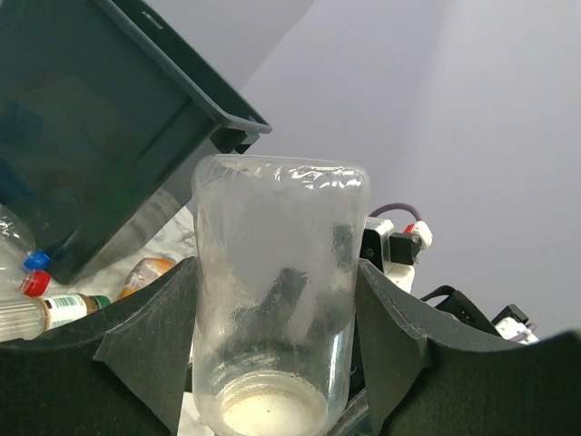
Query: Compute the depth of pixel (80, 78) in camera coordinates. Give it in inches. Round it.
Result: 16 inches, roughly.
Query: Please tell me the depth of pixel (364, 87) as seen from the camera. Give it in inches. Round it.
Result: Pixel (364, 87) sits about 33 inches away.
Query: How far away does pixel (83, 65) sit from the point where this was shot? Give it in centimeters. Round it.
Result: Around 40 centimeters.
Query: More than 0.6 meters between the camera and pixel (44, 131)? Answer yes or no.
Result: no
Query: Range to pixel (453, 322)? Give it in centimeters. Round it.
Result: The depth is 8 centimeters.
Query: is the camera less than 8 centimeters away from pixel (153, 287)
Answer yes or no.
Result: no
